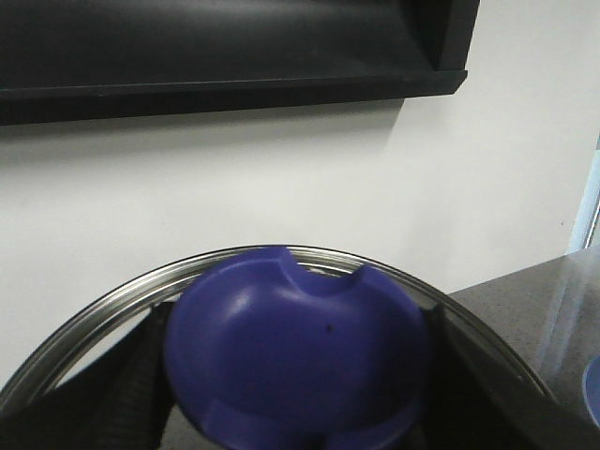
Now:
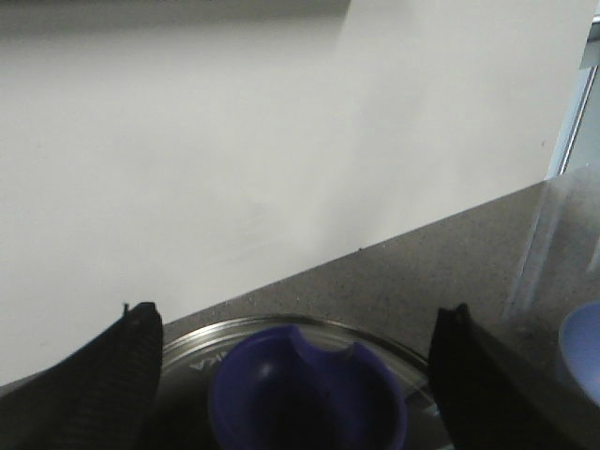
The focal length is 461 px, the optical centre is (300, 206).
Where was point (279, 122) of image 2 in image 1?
[338, 205]
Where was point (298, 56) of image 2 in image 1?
[355, 156]
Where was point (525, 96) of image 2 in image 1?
[544, 182]
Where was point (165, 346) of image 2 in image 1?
on the gripper
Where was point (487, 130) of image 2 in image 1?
[510, 211]
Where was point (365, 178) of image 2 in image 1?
[404, 250]
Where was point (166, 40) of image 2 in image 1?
[262, 148]
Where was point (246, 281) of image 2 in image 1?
hidden
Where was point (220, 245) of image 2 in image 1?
hidden
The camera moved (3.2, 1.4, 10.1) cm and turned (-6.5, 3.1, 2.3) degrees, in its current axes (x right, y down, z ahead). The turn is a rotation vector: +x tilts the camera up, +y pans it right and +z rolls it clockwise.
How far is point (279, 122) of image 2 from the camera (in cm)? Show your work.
Same point in image 1: (338, 205)
Lens distortion: small
Corrected for the turn = (338, 205) rotated by (6.5, -3.1, -2.3) degrees = (312, 152)
Disparity in x = 312 - 279 = 33 px
Pixels from centre = 312 - 300 = 12 px
Depth = (focal length * move right - pixels from centre * move ahead) / disparity = (461 * 3.2 - 12 * 10.1) / 33 = (1475.2 - 121.2) / 33 = 1354 / 33 = 41.0 cm
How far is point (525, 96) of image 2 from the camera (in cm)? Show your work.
Same point in image 1: (544, 182)
Lens distortion: small
Corrected for the turn = (544, 182) rotated by (6.5, -3.1, -2.3) degrees = (514, 121)
Disparity in y = 121 - 96 = 25 px
Pixels from centre = 121 - 206 = -85 px
Depth = (focal length * move down - pixels from centre * move ahead) / disparity = (461 * 1.4 - (-85) * 10.1) / 25 = (645.4 - (-858.5)) / 25 = 1503.9 / 25 = 60.2 cm
